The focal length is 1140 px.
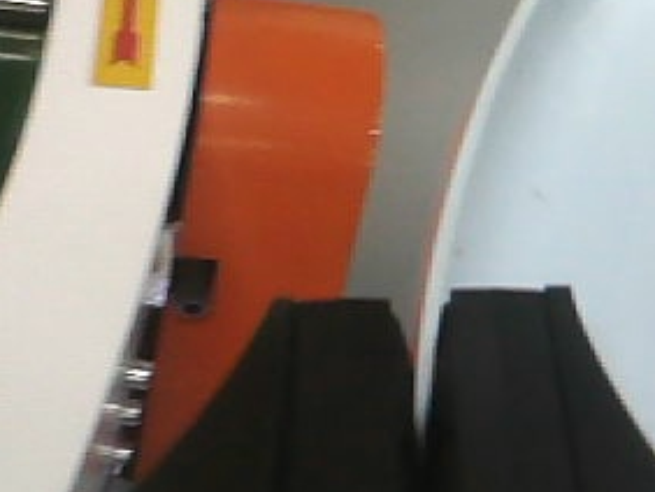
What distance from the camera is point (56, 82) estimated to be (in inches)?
18.11

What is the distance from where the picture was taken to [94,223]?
1.436 feet

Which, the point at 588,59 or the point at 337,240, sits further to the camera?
the point at 337,240

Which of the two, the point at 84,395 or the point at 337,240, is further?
the point at 337,240

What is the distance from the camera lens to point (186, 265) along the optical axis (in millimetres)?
516

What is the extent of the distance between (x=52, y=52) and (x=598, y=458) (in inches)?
16.10

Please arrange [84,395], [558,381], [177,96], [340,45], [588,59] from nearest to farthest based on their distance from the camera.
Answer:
[558,381] → [588,59] → [84,395] → [177,96] → [340,45]

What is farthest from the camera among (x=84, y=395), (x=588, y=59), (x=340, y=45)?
(x=340, y=45)

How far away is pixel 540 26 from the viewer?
0.444ft

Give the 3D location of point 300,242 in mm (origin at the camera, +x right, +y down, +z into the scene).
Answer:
(-11, -2, 517)

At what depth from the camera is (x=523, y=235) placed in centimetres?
14.4

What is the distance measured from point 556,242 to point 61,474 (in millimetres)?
286

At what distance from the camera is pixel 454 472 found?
0.296 feet

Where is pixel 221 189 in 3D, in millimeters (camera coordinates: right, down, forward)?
(-45, -25, 501)

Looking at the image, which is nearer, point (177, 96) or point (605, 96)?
point (605, 96)

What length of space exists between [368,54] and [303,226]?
0.270 ft

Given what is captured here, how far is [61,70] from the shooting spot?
463mm

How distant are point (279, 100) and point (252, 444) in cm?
41.3

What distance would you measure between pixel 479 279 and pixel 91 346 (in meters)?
0.30

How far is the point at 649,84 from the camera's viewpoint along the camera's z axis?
149 millimetres

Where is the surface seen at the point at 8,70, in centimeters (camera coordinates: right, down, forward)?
(-14.1, -7.8, 51.6)

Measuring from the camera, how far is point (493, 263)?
0.465 ft
